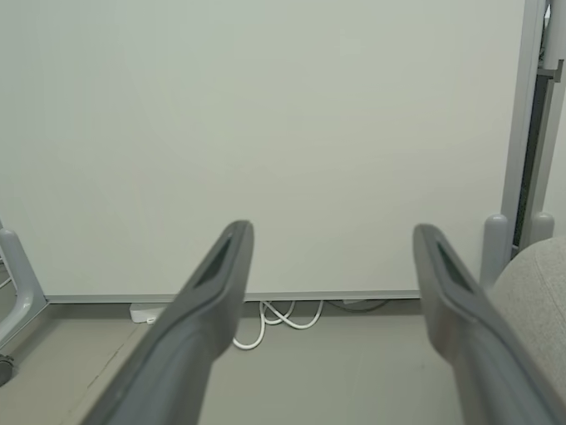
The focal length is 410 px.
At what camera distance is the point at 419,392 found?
673 mm

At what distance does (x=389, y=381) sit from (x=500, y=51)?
577 millimetres

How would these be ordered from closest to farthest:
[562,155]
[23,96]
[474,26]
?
1. [474,26]
2. [562,155]
3. [23,96]

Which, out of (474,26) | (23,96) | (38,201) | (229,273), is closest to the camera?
(229,273)

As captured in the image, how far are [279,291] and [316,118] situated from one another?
367 millimetres

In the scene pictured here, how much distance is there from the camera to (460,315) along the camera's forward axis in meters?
0.073

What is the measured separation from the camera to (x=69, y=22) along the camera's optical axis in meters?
0.680

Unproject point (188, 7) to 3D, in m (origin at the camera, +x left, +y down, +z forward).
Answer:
(0.143, -0.311, 0.638)

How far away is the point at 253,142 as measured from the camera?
0.715 metres

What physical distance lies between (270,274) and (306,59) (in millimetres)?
417

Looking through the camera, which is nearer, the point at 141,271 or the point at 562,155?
the point at 562,155

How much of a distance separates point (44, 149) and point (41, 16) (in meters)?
0.230

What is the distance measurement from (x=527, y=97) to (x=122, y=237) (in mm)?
780

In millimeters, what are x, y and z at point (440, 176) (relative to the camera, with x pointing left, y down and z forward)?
(-271, -63, 683)

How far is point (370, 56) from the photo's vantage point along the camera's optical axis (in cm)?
62.0

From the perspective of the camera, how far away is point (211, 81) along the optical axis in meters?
0.682

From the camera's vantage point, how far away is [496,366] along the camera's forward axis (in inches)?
2.50

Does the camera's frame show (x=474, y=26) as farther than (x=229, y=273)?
Yes

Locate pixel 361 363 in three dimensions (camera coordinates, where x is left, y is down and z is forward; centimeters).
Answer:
(-14.5, 28.4, 75.0)

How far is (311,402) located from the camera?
0.695 metres

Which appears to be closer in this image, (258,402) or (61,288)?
(258,402)

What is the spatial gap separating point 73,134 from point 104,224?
18.1cm

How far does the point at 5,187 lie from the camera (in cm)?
84.7
